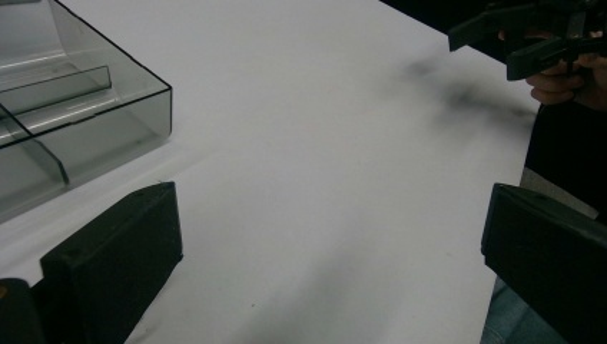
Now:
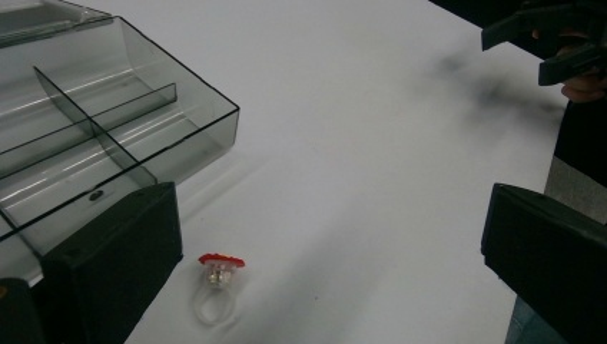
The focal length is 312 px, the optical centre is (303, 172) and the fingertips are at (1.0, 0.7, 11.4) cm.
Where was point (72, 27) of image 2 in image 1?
out of view
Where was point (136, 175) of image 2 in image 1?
[34, 151]
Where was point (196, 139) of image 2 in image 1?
[119, 120]
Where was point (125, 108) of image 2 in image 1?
[41, 89]
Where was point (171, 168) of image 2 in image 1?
[96, 156]
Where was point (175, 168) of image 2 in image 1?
[101, 156]
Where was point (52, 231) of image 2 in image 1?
out of view
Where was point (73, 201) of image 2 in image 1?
out of view
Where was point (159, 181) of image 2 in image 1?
[70, 166]
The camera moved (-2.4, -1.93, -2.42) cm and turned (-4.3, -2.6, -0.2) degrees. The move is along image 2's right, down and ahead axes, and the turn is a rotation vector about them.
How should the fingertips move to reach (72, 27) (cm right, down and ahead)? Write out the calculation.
Match in image 1: out of view, so can't triangulate
Estimated depth ≈ 20.2 cm
Right of the camera ≈ -15.2 cm
Down from the camera ≈ -9.5 cm
Offset = (right, down, depth) - fingertips = (-15.2, -9.5, 20.2) - (1.0, 0.7, 11.4) = (-16.2, -10.2, 8.8) cm
Would the fingertips close on that exact spot? no
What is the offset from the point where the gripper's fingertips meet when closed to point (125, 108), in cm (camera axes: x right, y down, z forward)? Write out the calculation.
Match in image 1: (41, 89)
Lens distortion: small
Without the rotation = (41, 89) rotated by (4.3, 2.6, 0.2) degrees = (59, 66)
Disparity in x = 59 - 125 = -66 px
Pixels from centre = 59 - 303 = -244 px
Depth = (focal length × move right - pixels from centre × move ahead) / disparity = (312 × (-2.4) - (-244) × (-2.42)) / (-66) = (-748.8 - 590.48) / (-66) = -1339.28 / (-66) = 20.3 cm
Right of the camera = (x - centre x) × depth / focal length = (125 - 303) × 20.3 / 312 = -11.6 cm
Down from the camera = (y - centre y) × depth / focal length = (108 - 172) × 20.3 / 312 = -4.2 cm
Offset = (right, down, depth) - fingertips = (-11.6, -4.2, 20.3) - (1.0, 0.7, 11.4) = (-12.6, -4.9, 8.9) cm
Would the fingertips close on that exact spot? no
